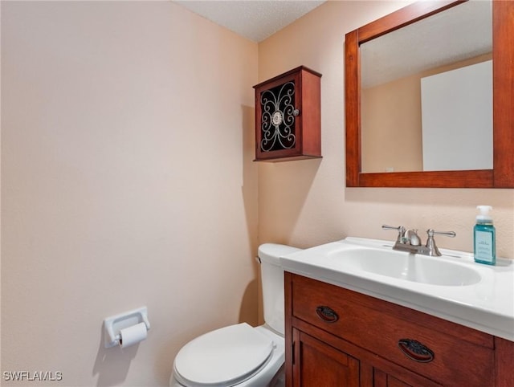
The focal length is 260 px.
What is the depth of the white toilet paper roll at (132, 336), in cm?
119.1
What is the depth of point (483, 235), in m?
0.888
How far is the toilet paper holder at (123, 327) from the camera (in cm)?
123.3
